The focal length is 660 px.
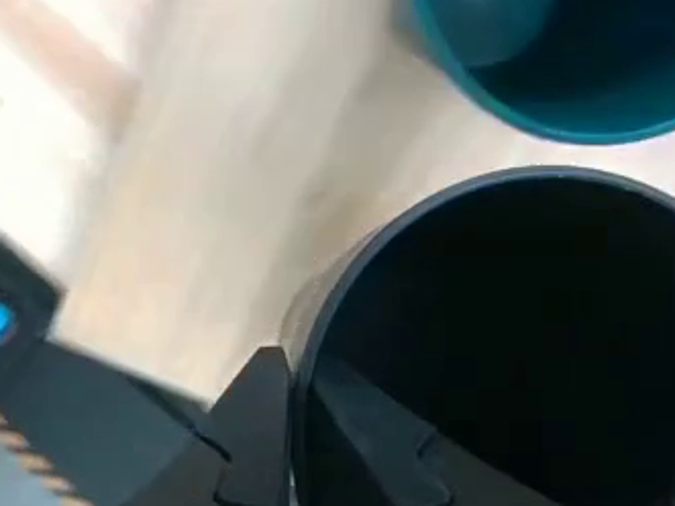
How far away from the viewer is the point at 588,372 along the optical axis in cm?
14.2

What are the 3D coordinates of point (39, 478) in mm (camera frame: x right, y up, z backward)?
(-570, -433, -1204)

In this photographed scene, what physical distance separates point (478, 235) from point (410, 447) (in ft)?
0.24

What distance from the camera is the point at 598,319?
0.453 feet

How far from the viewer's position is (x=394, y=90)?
244mm

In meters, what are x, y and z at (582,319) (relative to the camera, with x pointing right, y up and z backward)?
(0.048, -0.013, -0.141)

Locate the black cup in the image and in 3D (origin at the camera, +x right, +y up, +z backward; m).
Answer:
(555, 368), at (0.045, -0.024, -0.148)

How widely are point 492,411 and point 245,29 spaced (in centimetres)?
15.4

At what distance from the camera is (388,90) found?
0.798 ft

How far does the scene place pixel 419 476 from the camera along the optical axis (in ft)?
0.22

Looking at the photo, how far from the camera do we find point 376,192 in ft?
0.83

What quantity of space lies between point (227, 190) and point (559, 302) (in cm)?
14.0

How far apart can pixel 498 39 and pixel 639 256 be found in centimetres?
14.1

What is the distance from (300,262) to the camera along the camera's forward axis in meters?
0.26

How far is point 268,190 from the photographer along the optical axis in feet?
0.82

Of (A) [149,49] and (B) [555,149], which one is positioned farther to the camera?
(A) [149,49]

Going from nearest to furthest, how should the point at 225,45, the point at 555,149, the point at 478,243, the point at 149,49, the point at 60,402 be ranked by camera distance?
the point at 478,243 → the point at 225,45 → the point at 555,149 → the point at 149,49 → the point at 60,402

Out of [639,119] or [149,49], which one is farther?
[149,49]
